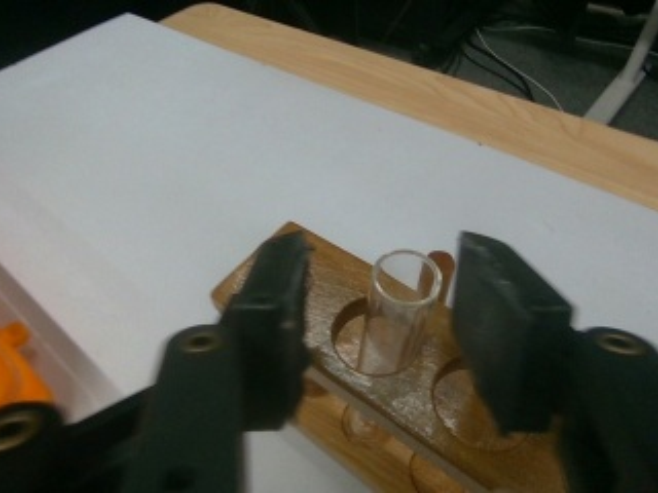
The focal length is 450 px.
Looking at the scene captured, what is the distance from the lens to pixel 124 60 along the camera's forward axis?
15.89 inches

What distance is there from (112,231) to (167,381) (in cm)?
23.2

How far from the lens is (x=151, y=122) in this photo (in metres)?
0.337

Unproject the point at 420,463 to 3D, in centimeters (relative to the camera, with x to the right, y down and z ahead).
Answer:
(3.3, 7.7, 15.8)

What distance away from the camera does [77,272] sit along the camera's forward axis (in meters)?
0.247

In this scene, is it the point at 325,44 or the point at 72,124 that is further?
the point at 325,44

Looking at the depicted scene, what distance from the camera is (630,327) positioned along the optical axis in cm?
20.2

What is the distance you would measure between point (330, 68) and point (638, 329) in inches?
12.63

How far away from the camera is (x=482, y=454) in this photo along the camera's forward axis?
9.4 cm

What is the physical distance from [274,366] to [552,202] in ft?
0.756

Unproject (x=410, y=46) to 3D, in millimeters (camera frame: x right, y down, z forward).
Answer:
(270, -664, 1469)

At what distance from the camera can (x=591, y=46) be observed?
159.1 centimetres

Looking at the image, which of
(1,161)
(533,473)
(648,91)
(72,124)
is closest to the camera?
(533,473)

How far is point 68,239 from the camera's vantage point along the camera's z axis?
265 mm

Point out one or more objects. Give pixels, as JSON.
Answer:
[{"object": "wooden rack", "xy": [313, 309]}, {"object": "glass tube", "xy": [399, 325]}]

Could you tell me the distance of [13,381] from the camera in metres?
0.161

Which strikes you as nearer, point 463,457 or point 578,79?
point 463,457

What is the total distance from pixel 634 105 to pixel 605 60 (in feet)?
0.936
